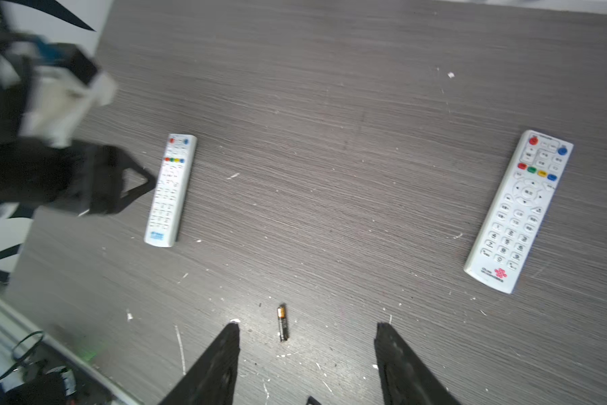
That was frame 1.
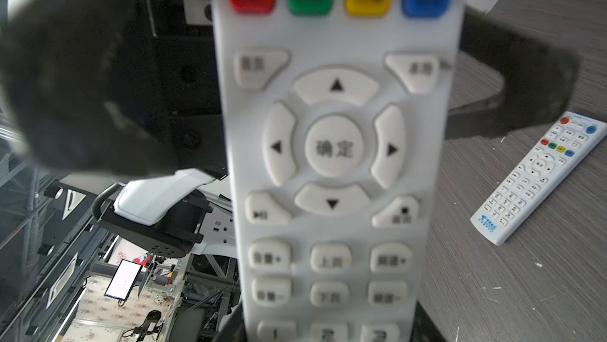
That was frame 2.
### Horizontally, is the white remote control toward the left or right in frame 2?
Right

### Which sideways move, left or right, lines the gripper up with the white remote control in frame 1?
Right

